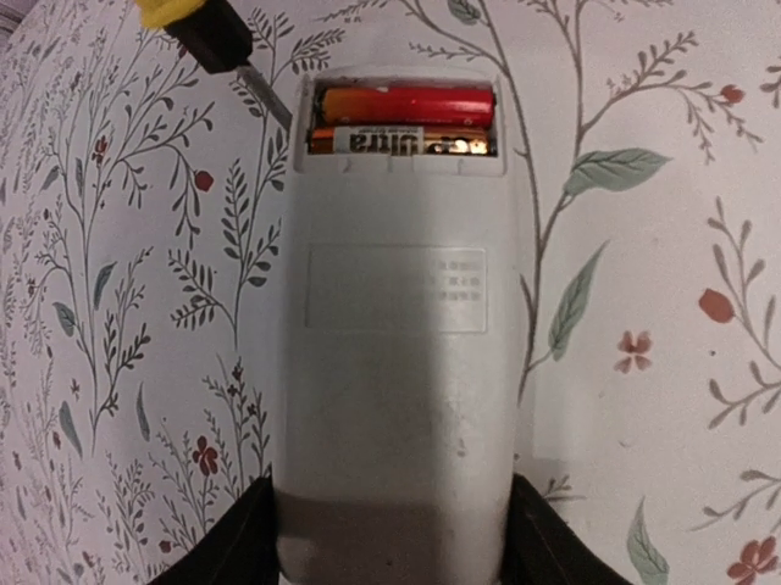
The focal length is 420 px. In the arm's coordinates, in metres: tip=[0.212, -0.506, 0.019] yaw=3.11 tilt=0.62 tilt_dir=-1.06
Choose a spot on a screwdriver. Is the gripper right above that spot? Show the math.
Screwdriver: at (210, 29)
Where the gripper would land: (389, 498)
Offset right in the image ≈ -0.019 m
Offset up in the image ≈ 0.099 m
Image right, in the arm's axes = (cos(yaw), sin(yaw)) = (cos(3.11), sin(3.11)) = (-1.000, 0.032)
Image up, in the arm's axes = (-sin(yaw), cos(yaw)) = (-0.032, -1.000)
Move = offset right · image right + offset up · image up = -0.019 · (-1.000, 0.032) + 0.099 · (-0.032, -1.000) = (0.016, -0.100) m
Target = tip + move = (0.212, -0.506) + (0.016, -0.100) = (0.228, -0.606) m
Distance to move = √(0.016² + (-0.100)²) = 0.101 m
Lined up (within 0.02 m)? 0.101 ≥ 0.02, so no
